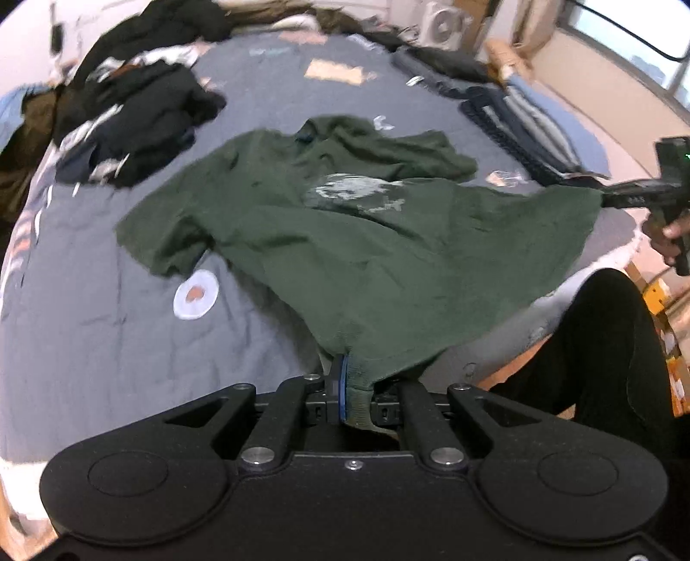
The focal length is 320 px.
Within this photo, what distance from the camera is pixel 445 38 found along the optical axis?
1.625 m

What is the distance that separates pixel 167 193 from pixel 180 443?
1.604 ft

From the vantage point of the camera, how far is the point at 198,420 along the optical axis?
0.077 meters

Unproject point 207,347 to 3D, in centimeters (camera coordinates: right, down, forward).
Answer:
(-17.2, 7.4, 35.0)

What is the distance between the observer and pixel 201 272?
1.317 feet

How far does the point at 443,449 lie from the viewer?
61 mm

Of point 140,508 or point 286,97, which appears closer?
point 140,508

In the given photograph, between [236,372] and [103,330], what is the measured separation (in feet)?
0.650

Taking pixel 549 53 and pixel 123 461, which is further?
pixel 549 53

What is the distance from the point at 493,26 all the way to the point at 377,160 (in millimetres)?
1976

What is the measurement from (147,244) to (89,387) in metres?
0.219

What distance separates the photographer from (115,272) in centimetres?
37.6

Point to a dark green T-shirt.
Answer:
[345,233]

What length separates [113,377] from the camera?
0.300 m

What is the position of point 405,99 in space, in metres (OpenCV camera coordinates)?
(0.158, -0.557, 0.849)

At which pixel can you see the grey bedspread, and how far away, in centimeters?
(108, 328), 33.0 centimeters

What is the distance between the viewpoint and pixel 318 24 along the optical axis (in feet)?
4.101

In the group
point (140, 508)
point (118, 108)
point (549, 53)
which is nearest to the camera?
point (140, 508)

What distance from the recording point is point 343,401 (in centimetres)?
10.2
